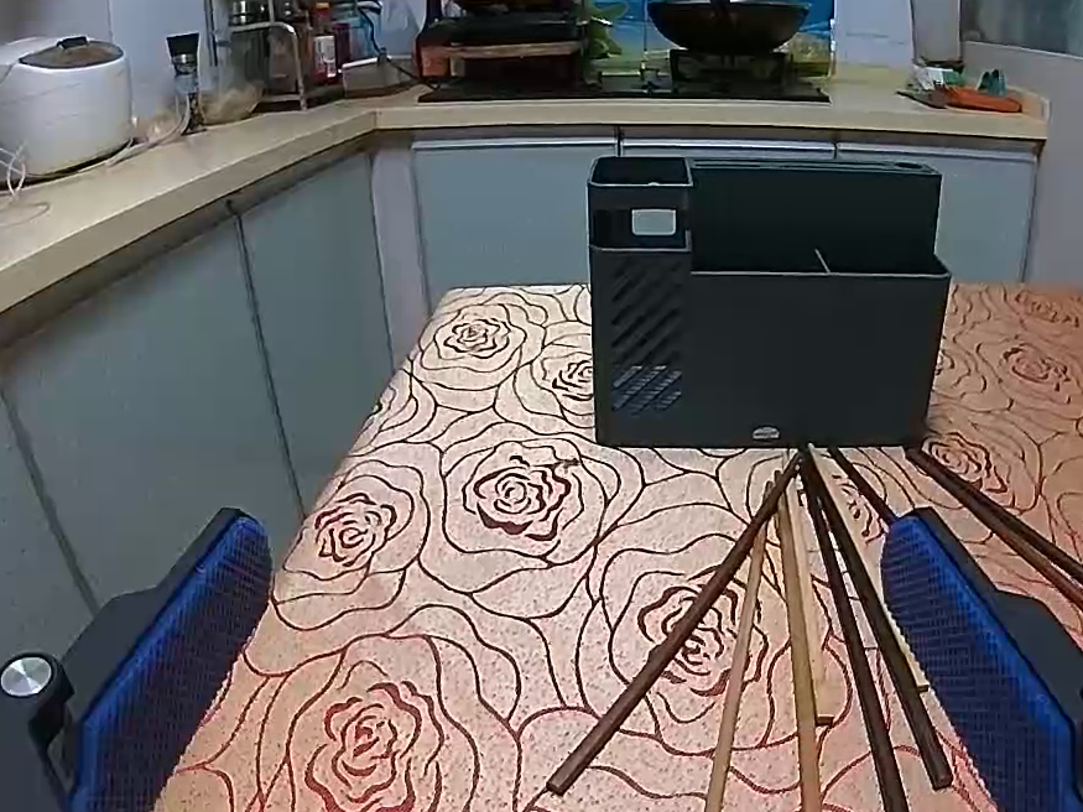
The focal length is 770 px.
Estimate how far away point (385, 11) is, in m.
1.73
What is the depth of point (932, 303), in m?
0.40
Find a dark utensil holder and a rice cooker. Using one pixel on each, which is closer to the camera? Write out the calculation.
Dark utensil holder: at (760, 298), depth ~ 41.4 cm
Rice cooker: at (52, 109), depth ~ 87.8 cm
Comparison: 41.4 < 87.8
Answer: dark utensil holder
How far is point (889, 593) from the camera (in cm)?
10.7
